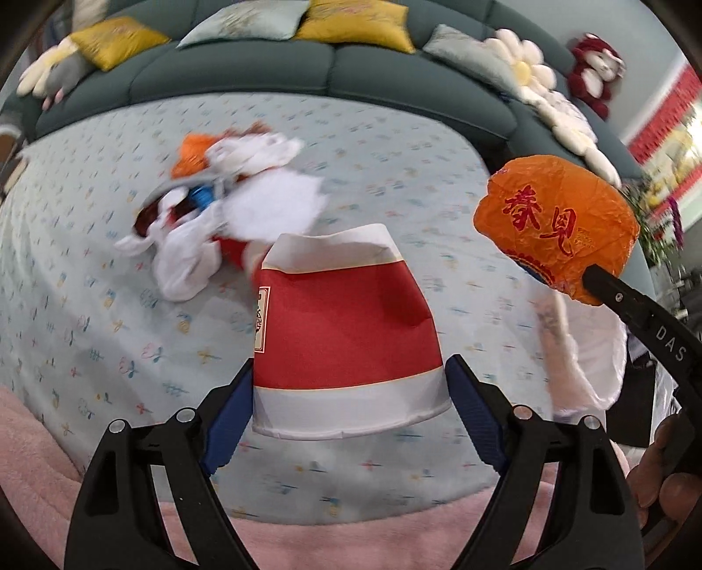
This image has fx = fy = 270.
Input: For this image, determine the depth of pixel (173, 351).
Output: 18.8 centimeters
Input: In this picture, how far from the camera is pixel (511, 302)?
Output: 28.7 centimeters
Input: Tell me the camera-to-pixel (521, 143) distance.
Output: 74.1 centimeters
